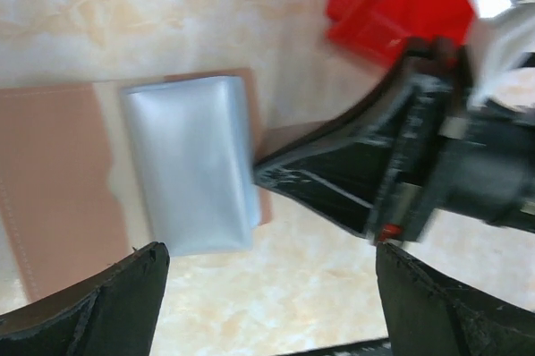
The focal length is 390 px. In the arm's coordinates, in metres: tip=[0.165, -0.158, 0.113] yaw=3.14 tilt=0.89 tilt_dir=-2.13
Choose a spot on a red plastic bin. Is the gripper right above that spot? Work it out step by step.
Red plastic bin: at (405, 11)
Where the gripper would land: (180, 210)
Error right in the picture ~ 0.185 m
Error up in the picture ~ 0.141 m
Picture right, in the arm's axes = (cos(yaw), sin(yaw)) = (cos(3.14), sin(3.14)) = (-1.000, 0.002)
Picture up, in the arm's axes = (-sin(yaw), cos(yaw)) = (-0.002, -1.000)
Move = error right * picture right + error up * picture up = 0.185 * (-1.000, 0.002) + 0.141 * (-0.002, -1.000) = (-0.185, -0.141) m
New position = tip + move = (0.165, -0.158) + (-0.185, -0.141) = (-0.020, -0.299) m
Distance to move = sqrt((-0.185)**2 + (-0.141)**2) = 0.233 m
Lined up (within 0.02 m)? 0.233 >= 0.02, so no
